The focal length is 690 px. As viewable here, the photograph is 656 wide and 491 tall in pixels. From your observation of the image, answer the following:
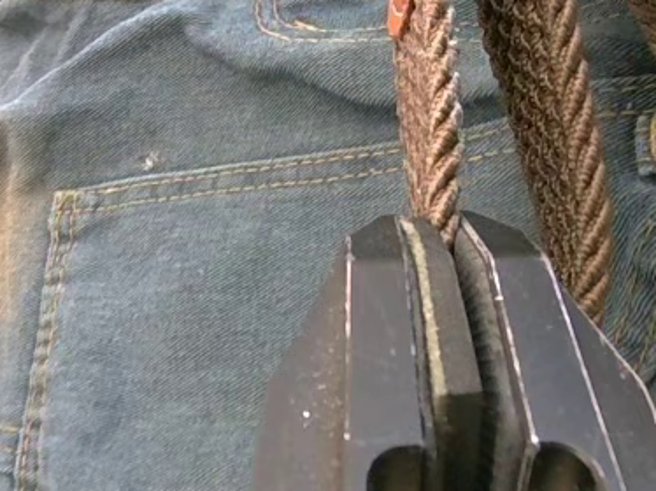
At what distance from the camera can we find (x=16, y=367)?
225mm

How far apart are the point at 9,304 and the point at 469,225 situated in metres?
0.192

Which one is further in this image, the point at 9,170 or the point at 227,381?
the point at 9,170

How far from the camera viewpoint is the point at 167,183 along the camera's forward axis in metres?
0.223

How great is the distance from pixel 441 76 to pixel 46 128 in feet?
0.591

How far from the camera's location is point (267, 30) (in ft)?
0.710

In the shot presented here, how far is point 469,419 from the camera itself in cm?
6.5

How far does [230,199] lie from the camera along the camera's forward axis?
20.9cm

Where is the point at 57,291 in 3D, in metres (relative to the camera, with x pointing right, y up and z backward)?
(-0.087, -0.015, -0.229)

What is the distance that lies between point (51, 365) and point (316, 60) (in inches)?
4.85

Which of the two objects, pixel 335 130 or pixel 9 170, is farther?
pixel 9 170

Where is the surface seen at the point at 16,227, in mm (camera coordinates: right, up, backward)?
(-109, 7, -248)

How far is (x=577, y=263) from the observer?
0.405 feet

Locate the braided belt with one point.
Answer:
(428, 99)

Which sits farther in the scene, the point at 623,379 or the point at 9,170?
the point at 9,170

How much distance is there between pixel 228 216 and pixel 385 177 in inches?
1.97

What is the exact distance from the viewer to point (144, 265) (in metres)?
0.217

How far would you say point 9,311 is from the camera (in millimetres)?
236
